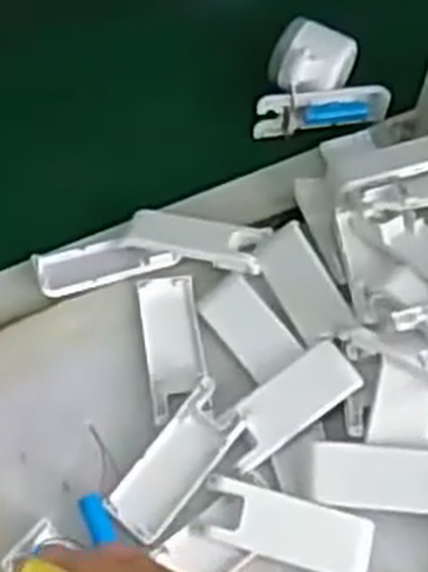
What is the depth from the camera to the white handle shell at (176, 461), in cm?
65.8
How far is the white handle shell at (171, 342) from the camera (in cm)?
71.1
